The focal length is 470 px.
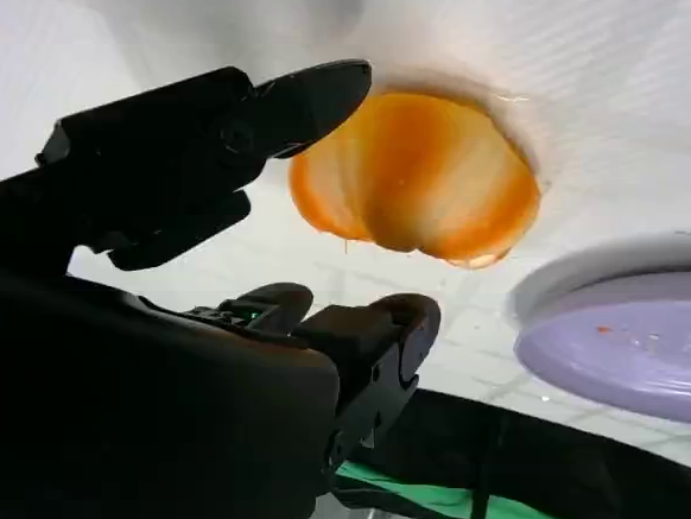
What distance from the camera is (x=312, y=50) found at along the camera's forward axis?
0.176m

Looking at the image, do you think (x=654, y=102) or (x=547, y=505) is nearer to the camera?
(x=654, y=102)

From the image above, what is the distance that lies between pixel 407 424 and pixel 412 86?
2.571 feet

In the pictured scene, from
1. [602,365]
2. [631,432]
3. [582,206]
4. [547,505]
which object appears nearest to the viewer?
[582,206]

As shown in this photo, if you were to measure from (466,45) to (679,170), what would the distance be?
0.319ft

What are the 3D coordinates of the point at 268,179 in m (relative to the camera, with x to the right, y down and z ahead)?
(-0.042, -0.044, 0.256)

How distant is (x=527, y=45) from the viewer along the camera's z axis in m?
0.150

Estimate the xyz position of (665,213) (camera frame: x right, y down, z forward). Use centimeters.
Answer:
(13.8, -2.0, 19.7)

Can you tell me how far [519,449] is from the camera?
2.718ft

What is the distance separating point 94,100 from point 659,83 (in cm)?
24.8

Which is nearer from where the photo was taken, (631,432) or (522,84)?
(522,84)

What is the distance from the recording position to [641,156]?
175mm

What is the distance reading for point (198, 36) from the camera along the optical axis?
0.605 feet

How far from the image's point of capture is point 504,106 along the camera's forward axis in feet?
0.569

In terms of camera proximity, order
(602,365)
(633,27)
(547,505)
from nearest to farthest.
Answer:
1. (633,27)
2. (602,365)
3. (547,505)

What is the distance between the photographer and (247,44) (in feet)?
0.597

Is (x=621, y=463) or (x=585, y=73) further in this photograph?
(x=621, y=463)

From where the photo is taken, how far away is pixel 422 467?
2.671 feet

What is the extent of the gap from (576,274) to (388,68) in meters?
0.161

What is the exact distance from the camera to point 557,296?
28.2 cm

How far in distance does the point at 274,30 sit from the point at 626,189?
0.510ft

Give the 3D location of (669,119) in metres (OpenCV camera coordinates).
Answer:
(0.112, -0.049, 0.159)

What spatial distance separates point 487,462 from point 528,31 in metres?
0.812
